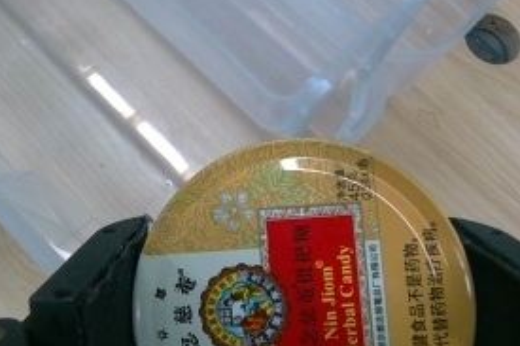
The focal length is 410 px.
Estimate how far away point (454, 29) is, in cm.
34.4
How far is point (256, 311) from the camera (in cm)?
7.2
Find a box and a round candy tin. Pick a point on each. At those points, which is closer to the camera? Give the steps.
Box: at (57, 97), depth ≈ 30.3 cm
Round candy tin: at (305, 314), depth ≈ 7.2 cm
Depths: 7.2 < 30.3
Answer: round candy tin
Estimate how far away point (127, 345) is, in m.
0.078
